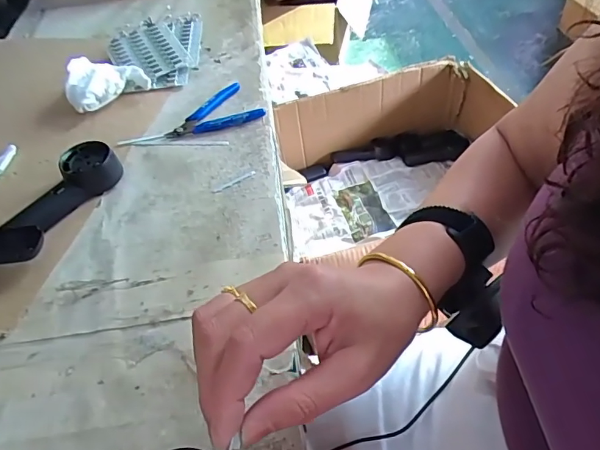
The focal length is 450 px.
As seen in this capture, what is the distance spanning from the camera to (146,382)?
0.361 m

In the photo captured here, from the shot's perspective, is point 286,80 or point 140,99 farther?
point 286,80

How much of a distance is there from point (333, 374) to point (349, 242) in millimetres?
671

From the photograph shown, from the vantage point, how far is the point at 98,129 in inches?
23.50

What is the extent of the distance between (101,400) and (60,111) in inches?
16.27

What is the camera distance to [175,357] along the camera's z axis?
372mm

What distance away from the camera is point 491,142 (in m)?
0.377

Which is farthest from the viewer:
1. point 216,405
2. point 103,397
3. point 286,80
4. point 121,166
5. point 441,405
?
point 286,80

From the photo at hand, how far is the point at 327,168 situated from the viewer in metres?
1.041

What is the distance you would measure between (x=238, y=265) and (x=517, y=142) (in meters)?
0.261

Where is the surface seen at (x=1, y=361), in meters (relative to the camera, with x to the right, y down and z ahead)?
(-0.255, 0.116, 0.387)

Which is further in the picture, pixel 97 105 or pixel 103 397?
pixel 97 105

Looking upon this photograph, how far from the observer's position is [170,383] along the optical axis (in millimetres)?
358

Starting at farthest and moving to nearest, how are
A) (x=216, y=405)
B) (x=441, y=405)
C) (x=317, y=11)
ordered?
(x=317, y=11), (x=441, y=405), (x=216, y=405)

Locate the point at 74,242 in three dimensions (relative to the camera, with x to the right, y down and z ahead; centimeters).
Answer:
(-23.5, 1.9, 47.1)

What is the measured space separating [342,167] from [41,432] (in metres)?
0.795

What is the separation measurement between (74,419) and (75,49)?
67.8 centimetres

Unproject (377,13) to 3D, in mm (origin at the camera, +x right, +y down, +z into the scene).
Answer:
(363, -995, 2111)

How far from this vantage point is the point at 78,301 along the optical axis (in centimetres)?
41.8

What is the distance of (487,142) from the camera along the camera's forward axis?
1.245 feet

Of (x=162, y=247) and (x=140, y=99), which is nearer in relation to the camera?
(x=162, y=247)

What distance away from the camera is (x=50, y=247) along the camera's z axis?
0.472 m

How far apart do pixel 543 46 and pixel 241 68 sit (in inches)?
66.06
